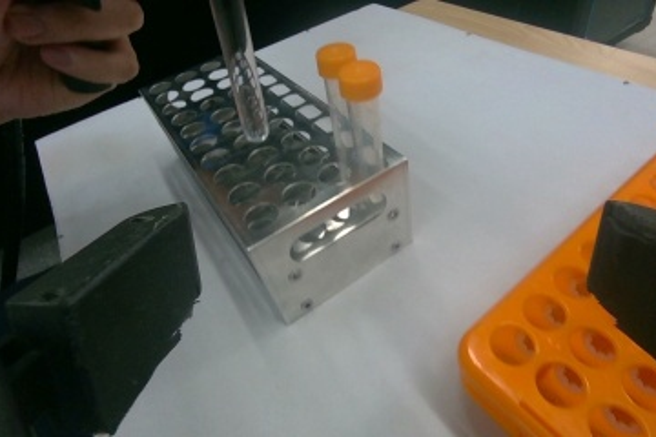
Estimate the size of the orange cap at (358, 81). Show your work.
True size ≈ 2.0 cm
Edge pixels: (339, 81), (381, 81)
Apparent size = 381 - 339 = 42 px
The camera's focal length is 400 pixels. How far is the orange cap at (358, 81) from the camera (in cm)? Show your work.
Depth = focal length * true size / apparent size = 400 * 2.0 / 42 = 19.0 cm
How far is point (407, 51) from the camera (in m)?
0.48
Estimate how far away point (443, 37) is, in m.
0.50
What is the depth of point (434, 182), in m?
0.32
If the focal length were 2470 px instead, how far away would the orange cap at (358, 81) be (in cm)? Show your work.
Depth = focal length * true size / apparent size = 2470 * 2.0 / 42 = 117.6 cm
